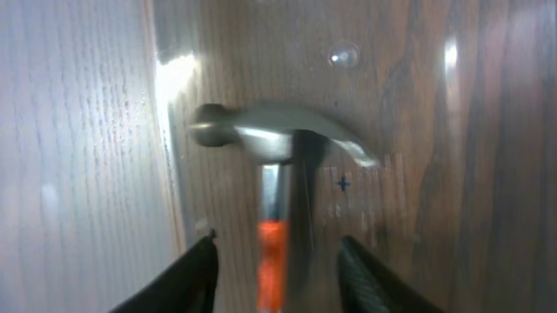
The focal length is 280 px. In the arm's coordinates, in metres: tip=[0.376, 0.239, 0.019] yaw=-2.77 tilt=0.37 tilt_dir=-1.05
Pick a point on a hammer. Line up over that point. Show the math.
Hammer: pixel (264, 126)
Spot straight below the gripper: (277, 244)
Gap right in the picture ≈ -0.005 m
Gap up in the picture ≈ 0.045 m
Picture right, in the arm's axes = (cos(yaw), sin(yaw)) = (cos(-2.77), sin(-2.77)) = (-0.932, -0.363)
Picture up, in the arm's axes = (-sin(yaw), cos(yaw)) = (0.363, -0.932)
Move = gap right × picture right + gap up × picture up = -0.005 × (-0.932, -0.363) + 0.045 × (0.363, -0.932) = (0.021, -0.040) m
New position = tip + move = (0.376, 0.239) + (0.021, -0.040) = (0.397, 0.199) m
Distance to move = √(0.021² + (-0.040)²) = 0.045 m
Lined up before moving (within 0.02 m)? 0.045 ≥ 0.02, so no
